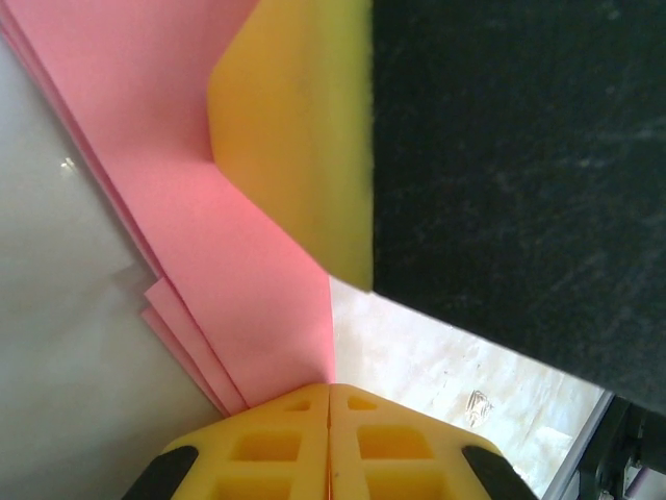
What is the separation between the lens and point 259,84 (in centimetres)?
4.7

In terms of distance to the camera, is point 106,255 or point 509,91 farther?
point 106,255

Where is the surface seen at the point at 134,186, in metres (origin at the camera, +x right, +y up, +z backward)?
(-0.029, 0.010, -0.061)

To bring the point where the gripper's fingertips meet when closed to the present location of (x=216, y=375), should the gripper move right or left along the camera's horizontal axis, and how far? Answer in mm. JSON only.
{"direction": "left", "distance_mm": 21}

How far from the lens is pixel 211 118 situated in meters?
0.065

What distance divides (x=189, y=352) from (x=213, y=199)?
1.07 inches

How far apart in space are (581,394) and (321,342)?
231 millimetres

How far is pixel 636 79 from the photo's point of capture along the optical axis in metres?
0.024

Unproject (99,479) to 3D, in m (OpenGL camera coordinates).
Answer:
(-0.036, -0.036, -0.064)

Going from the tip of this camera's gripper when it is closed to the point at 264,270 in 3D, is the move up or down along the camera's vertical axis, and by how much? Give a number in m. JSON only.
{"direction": "up", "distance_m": 0.031}

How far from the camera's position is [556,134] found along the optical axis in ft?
0.088

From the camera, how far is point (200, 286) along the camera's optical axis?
0.234 ft

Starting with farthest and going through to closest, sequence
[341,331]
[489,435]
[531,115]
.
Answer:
1. [489,435]
2. [341,331]
3. [531,115]

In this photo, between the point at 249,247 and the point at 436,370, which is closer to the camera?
the point at 249,247

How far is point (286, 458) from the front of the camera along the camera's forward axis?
0.231ft

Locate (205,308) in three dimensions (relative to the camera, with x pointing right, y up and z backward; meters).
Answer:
(-0.021, -0.010, -0.073)

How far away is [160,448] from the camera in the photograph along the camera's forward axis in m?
0.070

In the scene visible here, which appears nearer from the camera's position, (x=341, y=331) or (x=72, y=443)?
(x=72, y=443)

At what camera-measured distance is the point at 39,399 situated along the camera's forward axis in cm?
5.7

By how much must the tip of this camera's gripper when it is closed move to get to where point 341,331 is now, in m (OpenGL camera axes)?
(0.003, 0.016, -0.003)

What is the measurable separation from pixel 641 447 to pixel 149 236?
0.390 m

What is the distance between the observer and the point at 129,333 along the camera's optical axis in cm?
6.4

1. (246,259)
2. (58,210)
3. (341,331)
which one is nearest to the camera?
(58,210)

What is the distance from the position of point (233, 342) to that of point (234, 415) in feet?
0.043

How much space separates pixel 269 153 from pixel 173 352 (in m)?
0.040

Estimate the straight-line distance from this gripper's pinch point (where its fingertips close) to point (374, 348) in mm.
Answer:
19
